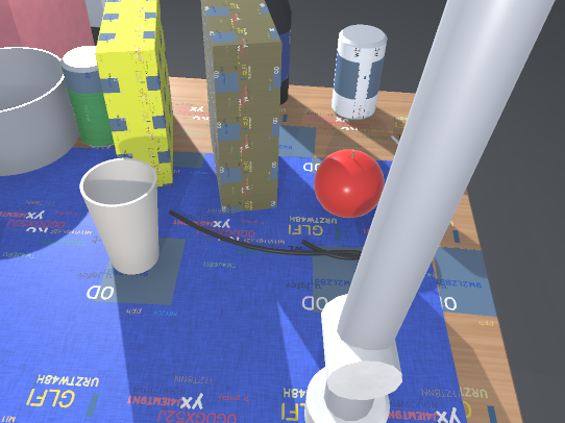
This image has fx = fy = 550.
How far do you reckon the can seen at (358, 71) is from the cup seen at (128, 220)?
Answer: Approximately 39.7 cm.
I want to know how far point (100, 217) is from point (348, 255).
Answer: About 26.5 cm.
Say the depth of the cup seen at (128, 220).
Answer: It's about 52.4 cm away.
